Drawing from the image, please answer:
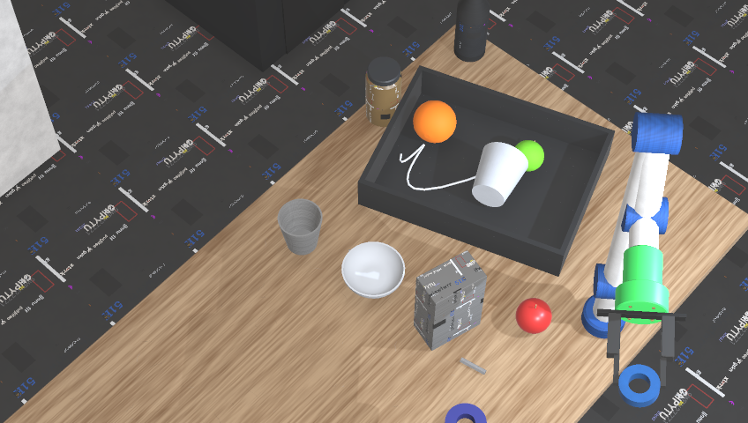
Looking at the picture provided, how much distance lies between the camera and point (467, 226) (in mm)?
2425

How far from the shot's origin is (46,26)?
12.941ft

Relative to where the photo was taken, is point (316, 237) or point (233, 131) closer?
point (316, 237)

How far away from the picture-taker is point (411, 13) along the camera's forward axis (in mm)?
3975

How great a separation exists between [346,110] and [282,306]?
4.774 feet

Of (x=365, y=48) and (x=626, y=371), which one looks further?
(x=365, y=48)

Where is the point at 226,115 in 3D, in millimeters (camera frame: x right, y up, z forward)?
(-418, 273, 3770)

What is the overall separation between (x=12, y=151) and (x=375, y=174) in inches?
55.02

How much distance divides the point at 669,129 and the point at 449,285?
49.4cm

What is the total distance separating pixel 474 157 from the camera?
257.4 centimetres

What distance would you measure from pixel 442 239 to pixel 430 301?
27.0 centimetres

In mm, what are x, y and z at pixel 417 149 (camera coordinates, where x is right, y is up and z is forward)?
(84, 120, 2579)

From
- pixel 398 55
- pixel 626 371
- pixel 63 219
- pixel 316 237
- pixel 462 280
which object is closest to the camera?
pixel 626 371

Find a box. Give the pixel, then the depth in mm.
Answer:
[449,300], 2225 mm

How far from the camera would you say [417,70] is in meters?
2.60

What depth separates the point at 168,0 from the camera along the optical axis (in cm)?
398.1

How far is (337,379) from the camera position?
232.2cm

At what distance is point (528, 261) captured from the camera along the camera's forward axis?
7.983ft
